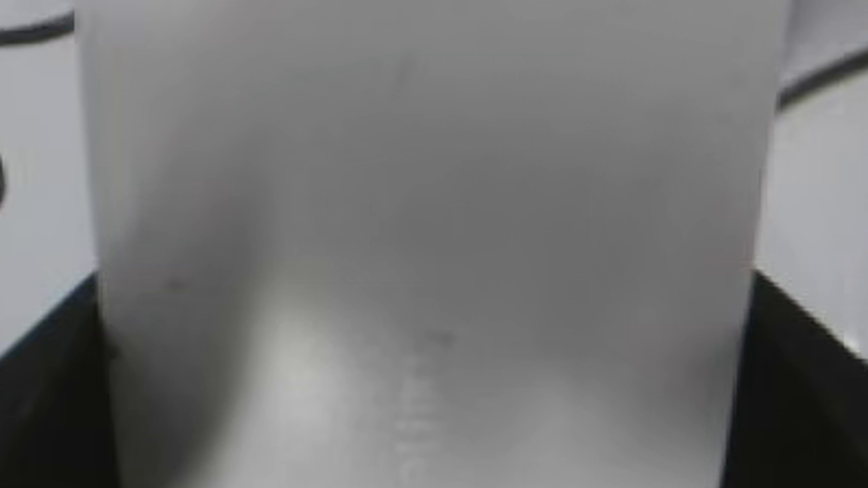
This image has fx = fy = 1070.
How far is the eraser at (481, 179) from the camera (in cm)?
9.9
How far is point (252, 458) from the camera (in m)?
0.108
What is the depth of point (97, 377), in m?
0.097
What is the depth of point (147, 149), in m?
0.098
